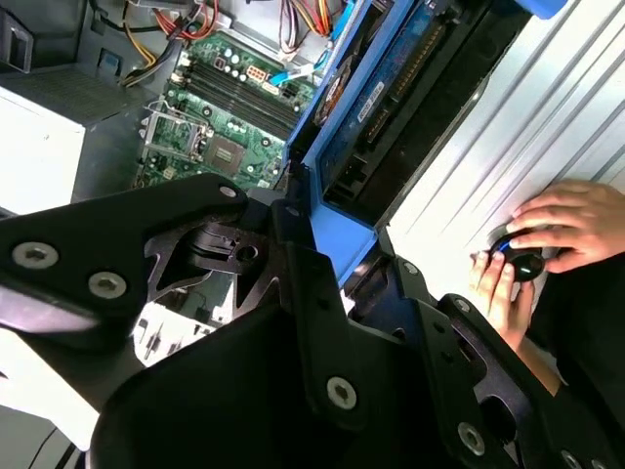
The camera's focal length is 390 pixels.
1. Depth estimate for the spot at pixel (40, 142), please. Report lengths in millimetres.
The spot at pixel (40, 142) sits about 324 millimetres away.
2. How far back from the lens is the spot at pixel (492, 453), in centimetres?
Close to 7.0 centimetres.
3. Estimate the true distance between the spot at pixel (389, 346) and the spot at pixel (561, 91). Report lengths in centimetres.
Close to 45.5 centimetres.
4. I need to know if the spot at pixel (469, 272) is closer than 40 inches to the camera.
yes
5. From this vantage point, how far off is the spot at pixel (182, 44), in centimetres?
40.0 centimetres, roughly.
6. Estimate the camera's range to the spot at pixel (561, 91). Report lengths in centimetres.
Approximately 41.9 centimetres.
